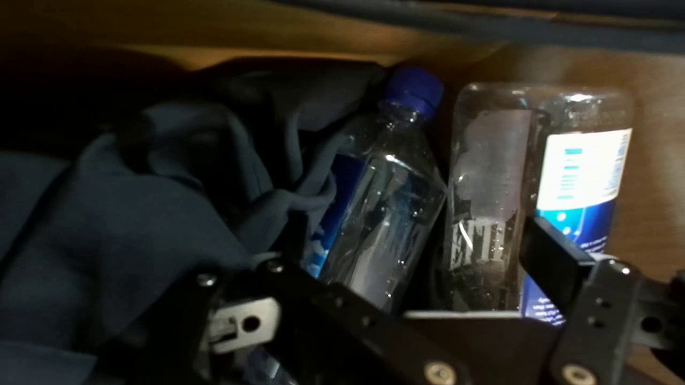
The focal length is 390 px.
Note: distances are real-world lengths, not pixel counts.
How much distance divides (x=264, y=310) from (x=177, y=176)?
0.181 ft

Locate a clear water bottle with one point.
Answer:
(395, 214)

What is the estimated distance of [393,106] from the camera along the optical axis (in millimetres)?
194

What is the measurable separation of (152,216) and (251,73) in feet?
0.24

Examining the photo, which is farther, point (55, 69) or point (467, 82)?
point (467, 82)

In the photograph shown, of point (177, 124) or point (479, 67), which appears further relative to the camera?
point (479, 67)

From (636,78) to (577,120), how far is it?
1.61 inches

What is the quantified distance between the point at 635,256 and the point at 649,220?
1.9cm

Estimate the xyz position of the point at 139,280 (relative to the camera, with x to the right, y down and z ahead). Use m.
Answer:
(-0.057, 0.024, 0.109)

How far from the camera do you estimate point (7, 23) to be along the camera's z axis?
10.5 cm

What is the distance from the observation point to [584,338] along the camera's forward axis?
80 mm

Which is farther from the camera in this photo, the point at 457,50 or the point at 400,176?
the point at 457,50

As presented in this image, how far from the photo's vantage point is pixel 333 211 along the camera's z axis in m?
0.17

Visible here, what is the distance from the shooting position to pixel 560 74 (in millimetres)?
192

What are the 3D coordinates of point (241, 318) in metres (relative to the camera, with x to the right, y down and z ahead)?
(-0.029, 0.036, 0.112)

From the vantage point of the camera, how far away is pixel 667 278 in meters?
0.17

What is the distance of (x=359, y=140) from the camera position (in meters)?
0.18

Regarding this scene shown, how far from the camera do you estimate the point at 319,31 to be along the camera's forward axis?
0.15 m
